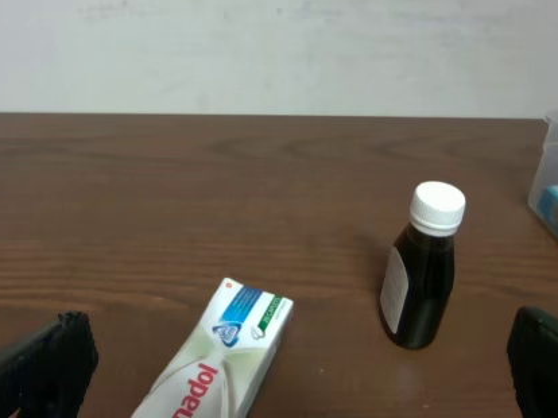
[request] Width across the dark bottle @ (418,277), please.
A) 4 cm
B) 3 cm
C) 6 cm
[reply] A) 4 cm
